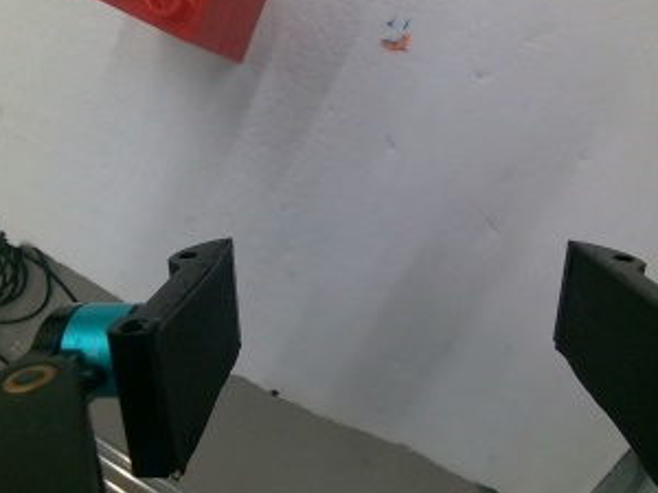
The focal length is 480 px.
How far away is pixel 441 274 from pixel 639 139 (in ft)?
0.25

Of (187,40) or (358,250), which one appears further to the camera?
(358,250)

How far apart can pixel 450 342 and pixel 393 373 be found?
24 mm

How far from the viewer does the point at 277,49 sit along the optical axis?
15.8cm

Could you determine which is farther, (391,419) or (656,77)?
(391,419)

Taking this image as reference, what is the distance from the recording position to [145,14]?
123 millimetres

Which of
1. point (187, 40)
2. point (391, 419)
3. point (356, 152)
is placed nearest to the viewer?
point (187, 40)

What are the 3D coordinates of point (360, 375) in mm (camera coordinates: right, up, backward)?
(12, -49, -179)

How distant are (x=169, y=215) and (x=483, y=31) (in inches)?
4.89

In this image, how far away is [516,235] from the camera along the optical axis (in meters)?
0.16

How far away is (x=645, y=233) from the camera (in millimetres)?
151

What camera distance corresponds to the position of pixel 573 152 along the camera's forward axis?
0.488ft

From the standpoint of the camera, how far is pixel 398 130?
6.17 inches

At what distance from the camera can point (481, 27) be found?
0.14 meters

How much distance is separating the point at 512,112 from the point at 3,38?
18.1cm

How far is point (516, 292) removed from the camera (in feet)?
0.53

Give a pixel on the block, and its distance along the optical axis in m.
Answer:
(180,12), 0.120 m

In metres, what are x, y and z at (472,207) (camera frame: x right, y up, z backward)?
(0.049, 0.013, -0.158)
